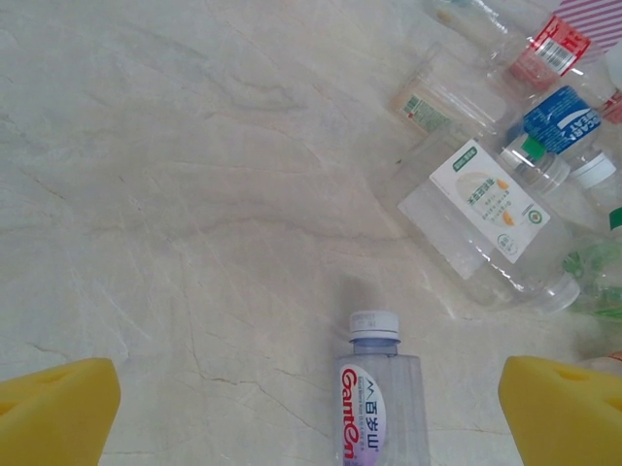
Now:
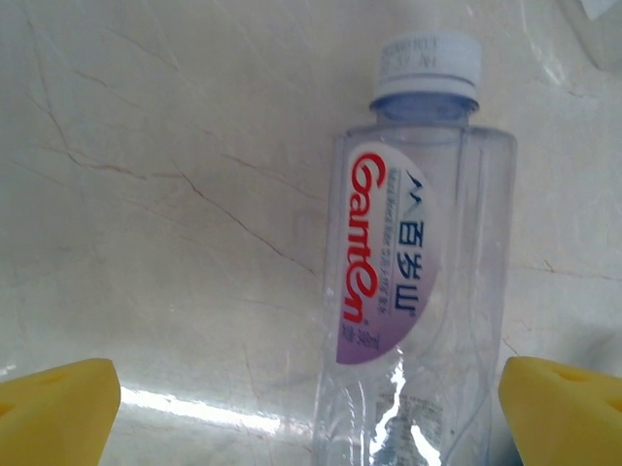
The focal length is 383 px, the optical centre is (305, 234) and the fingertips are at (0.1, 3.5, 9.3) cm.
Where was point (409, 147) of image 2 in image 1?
[366, 365]
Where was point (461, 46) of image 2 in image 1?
[385, 316]
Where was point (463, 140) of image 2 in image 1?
[389, 360]
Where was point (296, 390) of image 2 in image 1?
out of view
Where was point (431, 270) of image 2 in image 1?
[382, 425]
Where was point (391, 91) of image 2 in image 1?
[357, 337]
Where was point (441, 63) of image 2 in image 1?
[377, 324]
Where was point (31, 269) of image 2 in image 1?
[175, 439]
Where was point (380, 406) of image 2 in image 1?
out of view
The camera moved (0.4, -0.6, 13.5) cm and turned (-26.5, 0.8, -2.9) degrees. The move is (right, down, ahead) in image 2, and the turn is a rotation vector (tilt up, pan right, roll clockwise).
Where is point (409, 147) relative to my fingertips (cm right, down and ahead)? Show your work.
In image 1: (366, 365)
Lens distortion: small
Corrected for the turn = (366, 365) rotated by (26.5, -0.8, 2.9) degrees = (356, 185)
Shift in x = 356 - 409 = -53 px
Pixels from centre = 356 - 305 = 51 px
Depth = (focal length * move right - pixels from centre * move ahead) / shift = (383 * 0.4 - 51 * 13.5) / (-53) = (153.2 - 688.5) / (-53) = -535.3 / (-53) = 10.1 cm
Right of the camera = (x - centre x) * depth / focal length = (409 - 305) * 10.1 / 383 = 2.7 cm
Down from the camera = (y - centre y) * depth / focal length = (147 - 234) * 10.1 / 383 = -2.3 cm
From the fingertips = (right, down, depth) - fingertips = (2.7, -2.3, 10.1) - (0.1, 3.5, 9.3) = (2.6, -5.8, 0.8) cm
Between the fingers? no
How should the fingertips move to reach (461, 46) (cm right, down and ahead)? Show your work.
In image 1: (385, 316)
Lens distortion: small
Corrected for the turn = (385, 316) rotated by (26.5, -0.8, 2.9) degrees = (380, 140)
Shift in y = 140 - 46 = 94 px
Pixels from centre = 140 - 234 = -94 px
Depth = (focal length * move down - pixels from centre * move ahead) / shift = (383 * (-0.6) - (-94) * 13.5) / 94 = (-229.8 - (-1269)) / 94 = 1039.2 / 94 = 11.1 cm
Right of the camera = (x - centre x) * depth / focal length = (461 - 305) * 11.1 / 383 = 4.5 cm
Down from the camera = (y - centre y) * depth / focal length = (46 - 234) * 11.1 / 383 = -5.4 cm
From the fingertips = (right, down, depth) - fingertips = (4.5, -5.4, 11.1) - (0.1, 3.5, 9.3) = (4.4, -8.9, 1.8) cm
Between the fingers? no
